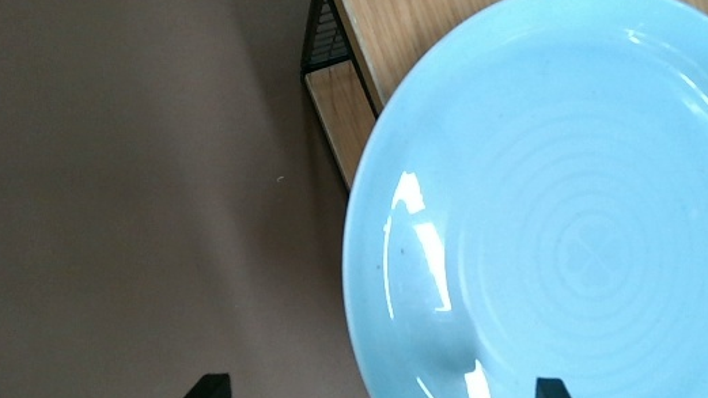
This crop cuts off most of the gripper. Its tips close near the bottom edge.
The fingertips would come level with the plate at (x=590, y=246) after a forward move of 23 mm.
The end effector points straight at the plate at (x=590, y=246) after shifting 69 mm right and 41 mm up.
